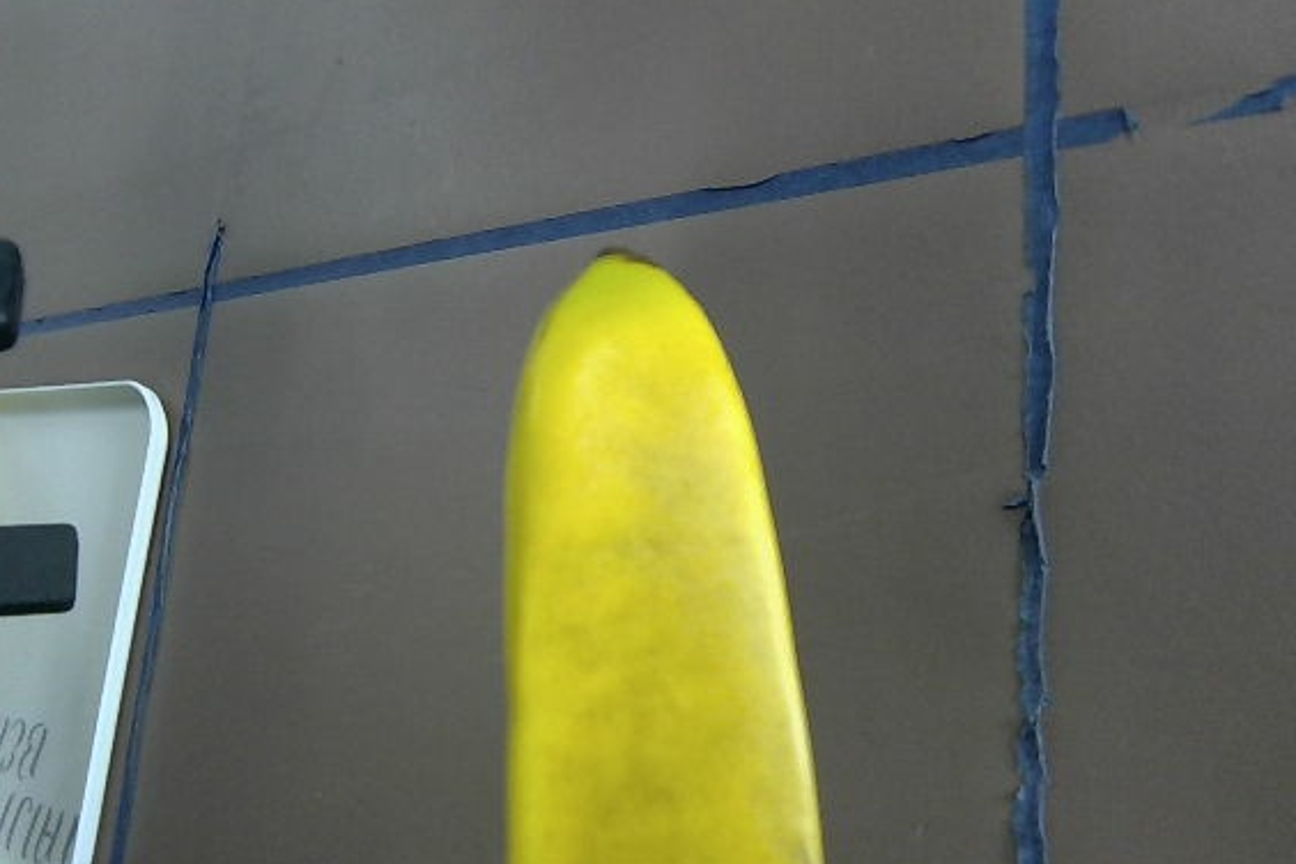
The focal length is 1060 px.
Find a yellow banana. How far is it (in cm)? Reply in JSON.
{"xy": [665, 826], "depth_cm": 10.5}
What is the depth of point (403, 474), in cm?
44.5
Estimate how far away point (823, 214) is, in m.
0.35
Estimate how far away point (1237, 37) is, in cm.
29.3
